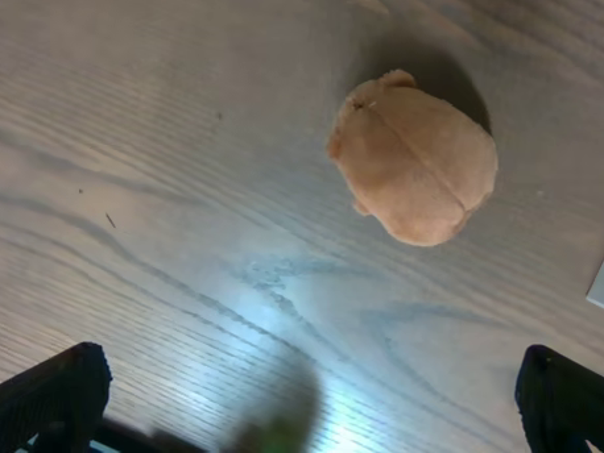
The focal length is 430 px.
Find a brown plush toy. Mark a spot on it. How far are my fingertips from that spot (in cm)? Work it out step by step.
Where the fingertips would meet: at (302, 368), depth ~ 9.5 cm
Brown plush toy: at (413, 154), depth ~ 24.1 cm
Forward = object depth - fingertip depth = 24.1 - 9.5 = 14.6 cm
Right of the fingertips ~ 6.1 cm
Down from the fingertips ~ -6.8 cm
Total distance = sqrt(forward**2 + right**2 + down**2) = sqrt(14.6**2 + 6.1**2 + (-6.8)**2) = 17.2 cm
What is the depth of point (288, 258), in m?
0.33
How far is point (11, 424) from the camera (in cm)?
6.7
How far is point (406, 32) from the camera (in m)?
0.31
